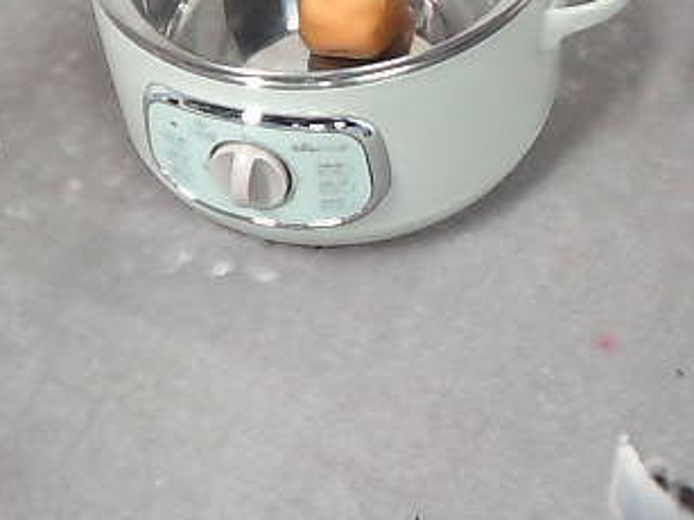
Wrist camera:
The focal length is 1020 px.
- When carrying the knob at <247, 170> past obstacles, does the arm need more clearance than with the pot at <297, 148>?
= no
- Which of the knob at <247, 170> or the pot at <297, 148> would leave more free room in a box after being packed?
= the knob
